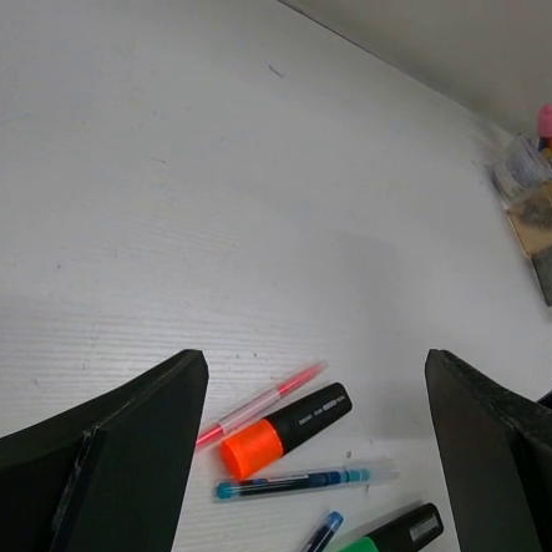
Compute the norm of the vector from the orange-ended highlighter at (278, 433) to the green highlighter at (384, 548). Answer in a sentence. The distance of the orange-ended highlighter at (278, 433) from the green highlighter at (384, 548) is about 10.4cm.
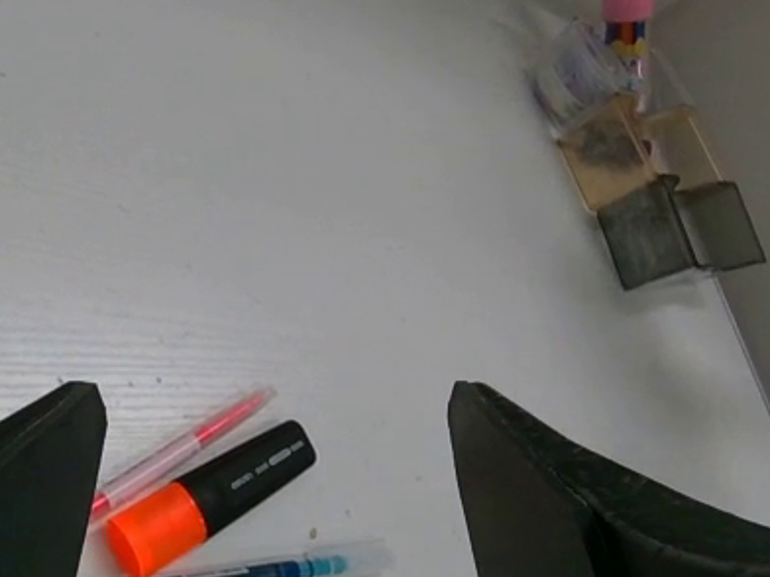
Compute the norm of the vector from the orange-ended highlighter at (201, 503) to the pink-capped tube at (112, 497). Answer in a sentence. The distance of the orange-ended highlighter at (201, 503) from the pink-capped tube at (112, 497) is about 3.3cm.
